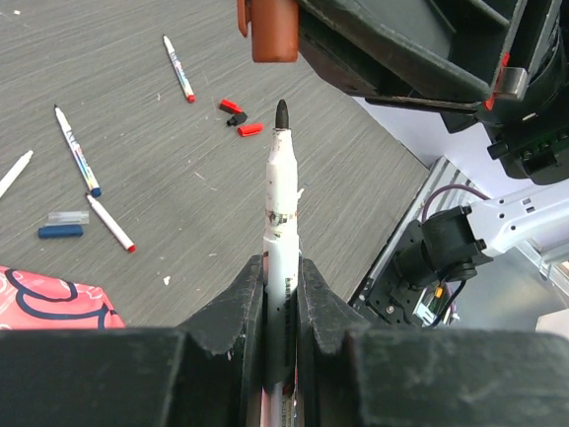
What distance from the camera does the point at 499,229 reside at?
44.9cm

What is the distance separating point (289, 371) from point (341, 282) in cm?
44.2

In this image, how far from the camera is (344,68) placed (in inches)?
5.01

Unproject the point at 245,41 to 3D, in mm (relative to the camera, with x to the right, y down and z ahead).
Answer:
(-71, -307, 694)

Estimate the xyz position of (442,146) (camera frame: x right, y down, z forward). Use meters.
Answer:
(0.320, -0.136, 0.785)

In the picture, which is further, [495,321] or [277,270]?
[495,321]

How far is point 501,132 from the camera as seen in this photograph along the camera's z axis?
245 mm

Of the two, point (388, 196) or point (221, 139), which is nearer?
point (221, 139)

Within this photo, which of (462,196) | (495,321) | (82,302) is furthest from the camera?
(462,196)

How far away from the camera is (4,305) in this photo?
337mm

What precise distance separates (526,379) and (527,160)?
0.250m

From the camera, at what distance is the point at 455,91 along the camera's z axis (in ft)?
0.394

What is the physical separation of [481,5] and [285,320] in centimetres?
10.8

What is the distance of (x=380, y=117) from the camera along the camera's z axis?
2.521 feet

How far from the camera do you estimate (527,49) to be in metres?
0.134

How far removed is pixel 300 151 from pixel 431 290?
305 mm

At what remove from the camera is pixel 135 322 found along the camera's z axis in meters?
0.406

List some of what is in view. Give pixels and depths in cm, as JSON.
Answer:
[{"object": "dark red cap", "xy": [272, 27], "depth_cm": 8.8}, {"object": "white pen", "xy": [281, 194], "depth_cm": 9.9}]
